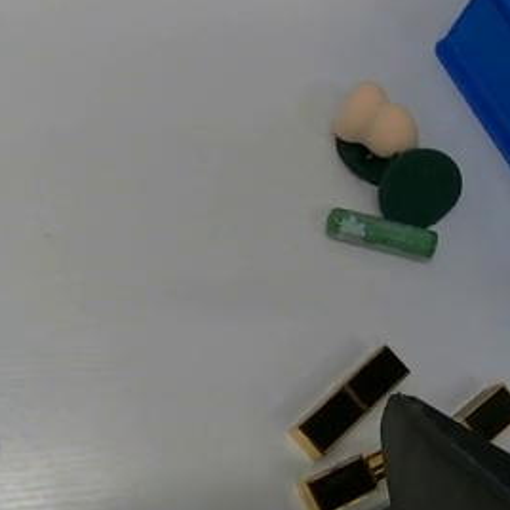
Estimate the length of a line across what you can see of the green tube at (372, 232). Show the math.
True size ≈ 7.0 cm
Edges: (325, 221), (435, 248)
Size in pixels = √((435 - 325)² + (248 - 221)²) = 113 px
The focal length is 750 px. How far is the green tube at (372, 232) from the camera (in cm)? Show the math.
Distance = focal length × true size / size in pixels = 750 × 7.0 / 113 = 46.5 cm
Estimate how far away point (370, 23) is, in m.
0.519
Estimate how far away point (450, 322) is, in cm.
46.9
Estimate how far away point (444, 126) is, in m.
0.506
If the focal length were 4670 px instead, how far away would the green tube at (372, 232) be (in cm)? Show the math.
Distance = focal length × true size / size in pixels = 4670 × 7.0 / 113 = 289.3 cm
